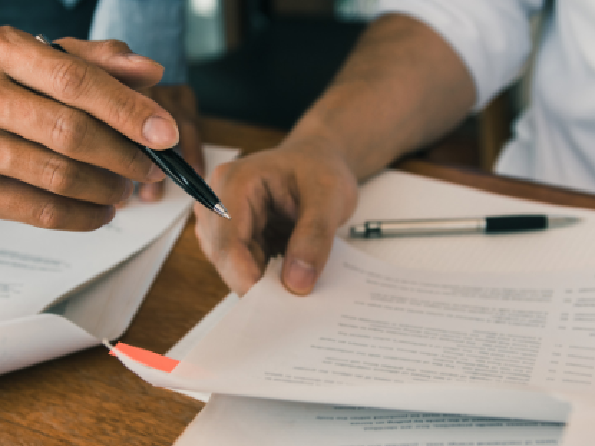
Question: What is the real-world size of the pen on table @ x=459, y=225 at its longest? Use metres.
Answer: The length of the pen on table @ x=459, y=225 is about 0.133 metres.

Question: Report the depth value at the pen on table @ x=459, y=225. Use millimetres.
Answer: The depth of the pen on table @ x=459, y=225 is 446 millimetres.

